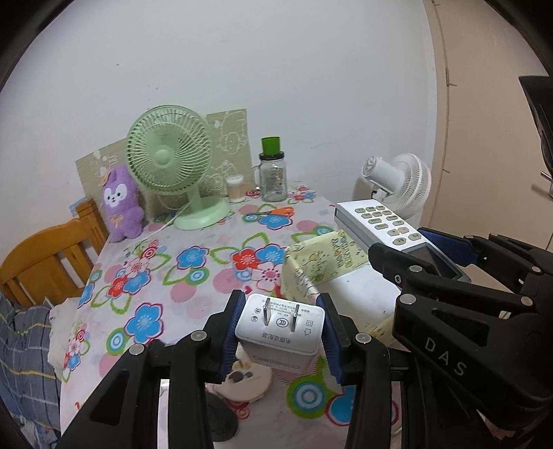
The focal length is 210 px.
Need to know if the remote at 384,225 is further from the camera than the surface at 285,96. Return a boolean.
False

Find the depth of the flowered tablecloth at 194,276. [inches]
The depth of the flowered tablecloth at 194,276 is 15.0 in.

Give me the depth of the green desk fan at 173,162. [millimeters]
From the viewpoint of this photo, the green desk fan at 173,162 is 387 mm away.

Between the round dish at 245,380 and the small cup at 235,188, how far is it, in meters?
The distance of the small cup at 235,188 from the round dish at 245,380 is about 0.526 m.

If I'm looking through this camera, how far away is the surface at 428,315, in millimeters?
The distance between the lens and the surface at 428,315 is 57 mm.

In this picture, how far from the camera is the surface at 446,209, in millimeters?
From the lens, the surface at 446,209 is about 926 mm away.

